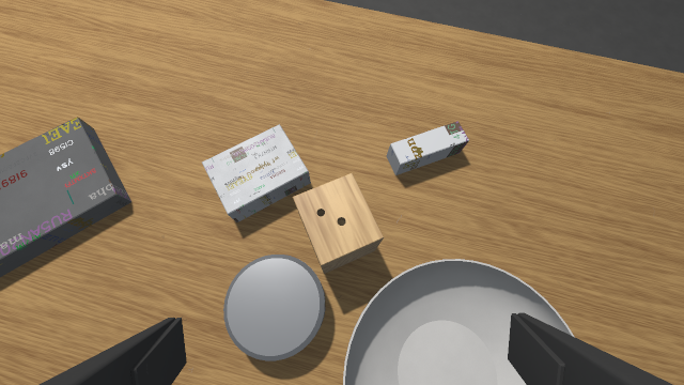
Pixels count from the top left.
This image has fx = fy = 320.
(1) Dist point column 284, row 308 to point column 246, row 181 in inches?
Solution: about 4.9 inches
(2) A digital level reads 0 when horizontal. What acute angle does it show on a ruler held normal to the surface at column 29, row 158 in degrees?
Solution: about 90°
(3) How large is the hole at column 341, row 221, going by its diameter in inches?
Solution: about 0.3 inches
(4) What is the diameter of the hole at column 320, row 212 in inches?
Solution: about 0.3 inches
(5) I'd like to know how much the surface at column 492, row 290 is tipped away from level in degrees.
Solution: about 45°
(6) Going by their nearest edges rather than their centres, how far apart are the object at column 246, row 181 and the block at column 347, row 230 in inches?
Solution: about 1.1 inches
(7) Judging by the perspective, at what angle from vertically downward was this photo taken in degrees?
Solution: about 20°
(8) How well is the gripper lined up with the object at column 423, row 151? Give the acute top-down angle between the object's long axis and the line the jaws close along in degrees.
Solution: about 20°
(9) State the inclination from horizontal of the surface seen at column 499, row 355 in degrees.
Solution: about 24°
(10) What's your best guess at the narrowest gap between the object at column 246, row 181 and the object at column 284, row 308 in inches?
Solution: about 2.0 inches
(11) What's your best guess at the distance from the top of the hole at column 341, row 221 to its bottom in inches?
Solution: about 0.3 inches
